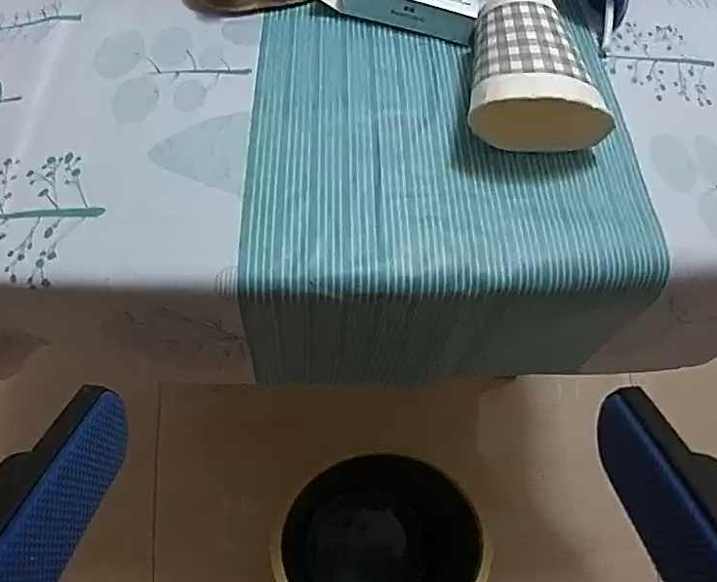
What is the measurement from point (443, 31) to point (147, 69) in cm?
17.7

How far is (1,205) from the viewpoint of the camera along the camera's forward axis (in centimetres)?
26.9

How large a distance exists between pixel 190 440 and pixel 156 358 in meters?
0.626

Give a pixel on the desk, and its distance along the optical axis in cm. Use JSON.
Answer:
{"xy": [450, 286], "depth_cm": 27.1}

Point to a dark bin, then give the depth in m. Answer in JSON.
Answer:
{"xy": [386, 563], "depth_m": 0.782}

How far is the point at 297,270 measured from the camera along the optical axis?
0.268 metres

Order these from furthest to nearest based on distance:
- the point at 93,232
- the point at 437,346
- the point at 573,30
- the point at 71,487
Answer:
the point at 573,30 > the point at 437,346 > the point at 93,232 > the point at 71,487

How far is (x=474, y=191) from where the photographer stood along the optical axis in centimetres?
29.2

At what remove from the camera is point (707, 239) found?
11.46 inches

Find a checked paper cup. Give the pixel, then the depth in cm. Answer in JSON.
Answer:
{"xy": [533, 71], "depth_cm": 27.8}

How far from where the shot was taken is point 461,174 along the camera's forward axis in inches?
11.65

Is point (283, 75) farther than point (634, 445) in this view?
Yes

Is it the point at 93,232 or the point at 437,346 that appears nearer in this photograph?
the point at 93,232

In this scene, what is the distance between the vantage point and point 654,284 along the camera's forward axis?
0.923ft

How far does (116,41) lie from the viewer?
12.63 inches

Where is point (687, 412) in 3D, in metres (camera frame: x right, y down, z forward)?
(0.572, 0.229, 0.928)

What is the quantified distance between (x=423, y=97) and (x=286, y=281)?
0.132 m

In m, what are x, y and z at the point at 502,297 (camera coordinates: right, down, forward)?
(0.067, 0.004, 0.276)

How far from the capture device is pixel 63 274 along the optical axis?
0.258 metres

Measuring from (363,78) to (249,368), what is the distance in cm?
17.1
